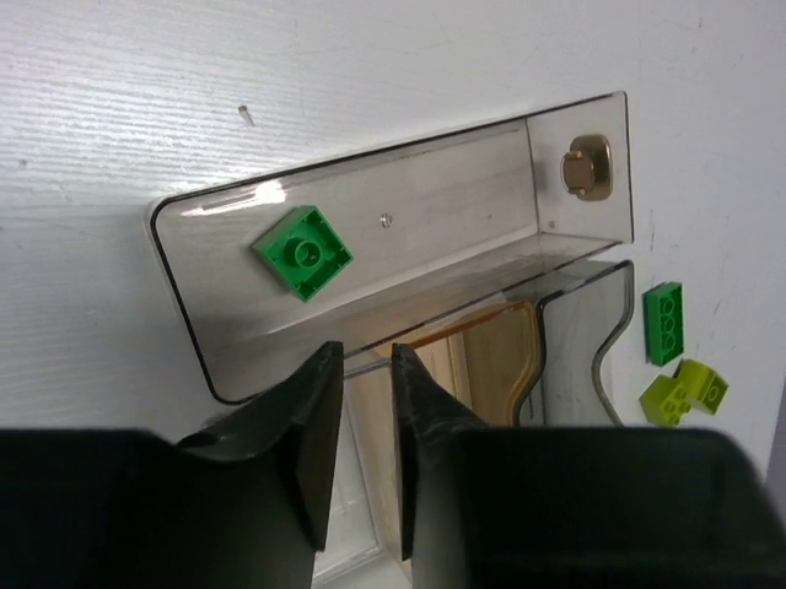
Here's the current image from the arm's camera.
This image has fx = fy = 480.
Operator: An instruction says 'move ___ from the lime lego located at (684, 393) to reach the green lego located at (303, 252)' in the camera's view. Which word would make it wrong, left or right?
A. right
B. left
Robot: A.
Operator: If a flash went off at the camera, which object would its light reach last, the green lego located at (303, 252) or the lime lego located at (684, 393)?
A. the green lego
B. the lime lego
Robot: B.
Operator: Using column numbers that increase to the right, is the column of the green lego located at (303, 252) the bigger number compared with the lime lego located at (684, 393)?
A. no
B. yes
Robot: A.
